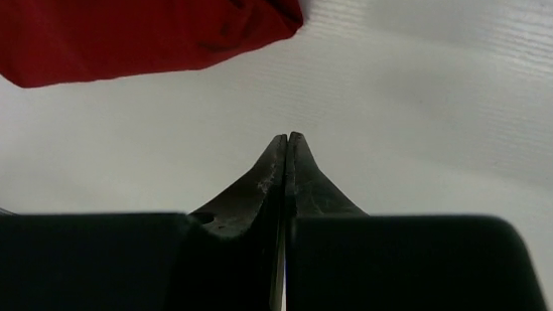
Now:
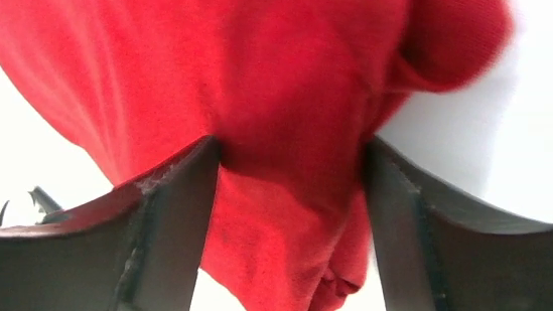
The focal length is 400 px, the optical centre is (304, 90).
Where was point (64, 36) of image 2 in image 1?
out of view
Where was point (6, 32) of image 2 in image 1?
out of view
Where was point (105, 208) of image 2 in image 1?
on the gripper
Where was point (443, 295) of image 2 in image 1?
on the gripper
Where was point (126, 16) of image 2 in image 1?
out of view
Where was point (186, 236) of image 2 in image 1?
on the gripper
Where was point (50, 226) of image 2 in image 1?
on the gripper
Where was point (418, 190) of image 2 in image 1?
on the gripper
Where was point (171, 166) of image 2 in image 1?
on the gripper
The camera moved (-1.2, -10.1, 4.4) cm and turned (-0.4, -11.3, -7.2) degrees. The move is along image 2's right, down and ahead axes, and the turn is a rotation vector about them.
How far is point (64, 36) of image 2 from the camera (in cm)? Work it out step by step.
Match in image 1: out of view, so can't triangulate
Estimated depth ≈ 16.3 cm
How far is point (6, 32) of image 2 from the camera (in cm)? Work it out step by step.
Match in image 1: out of view, so can't triangulate
Estimated depth ≈ 19.0 cm
